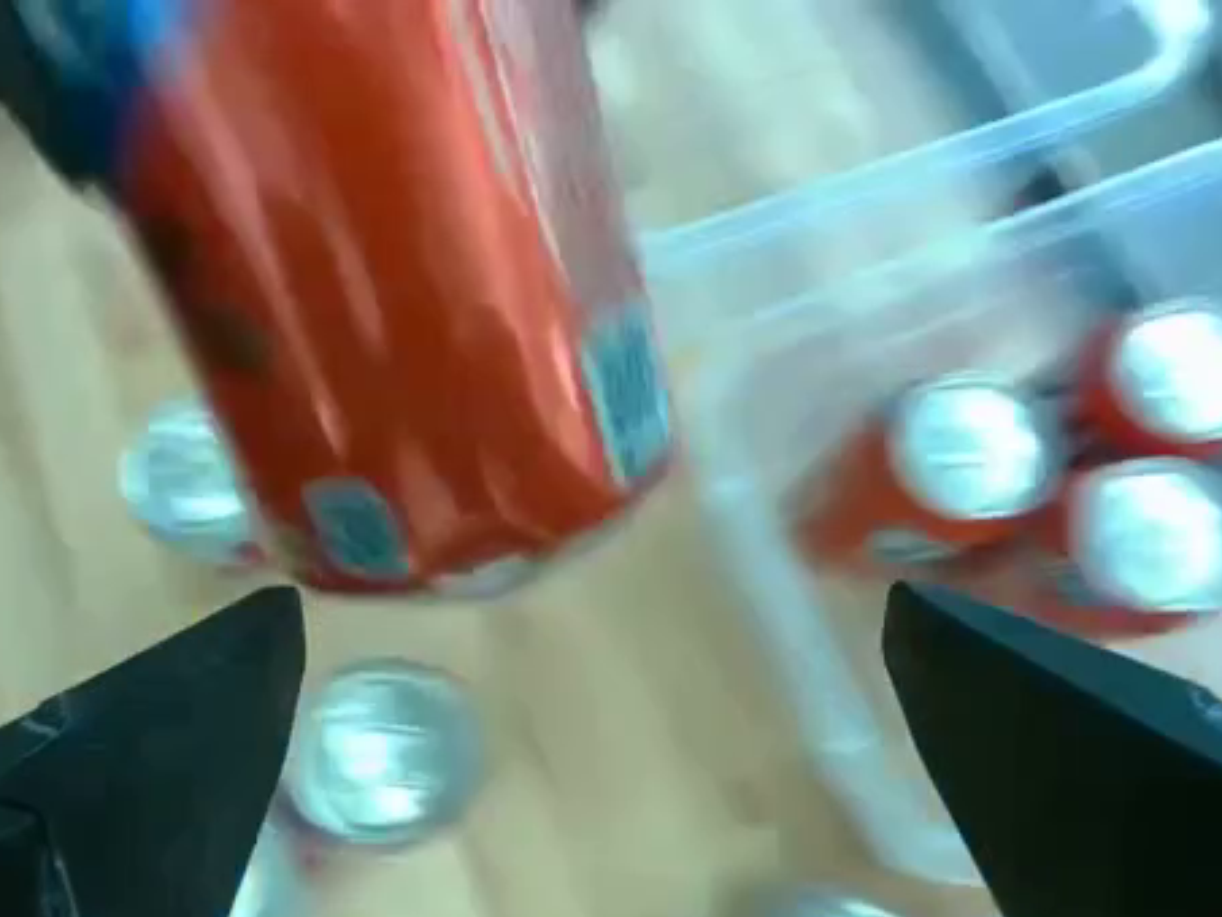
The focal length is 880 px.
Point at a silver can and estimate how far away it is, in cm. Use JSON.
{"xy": [193, 509], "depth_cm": 31.1}
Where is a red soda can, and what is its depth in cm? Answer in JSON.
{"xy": [1136, 531], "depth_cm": 31.2}
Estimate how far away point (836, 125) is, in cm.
50.6
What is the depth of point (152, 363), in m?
0.454
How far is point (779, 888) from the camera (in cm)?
39.2
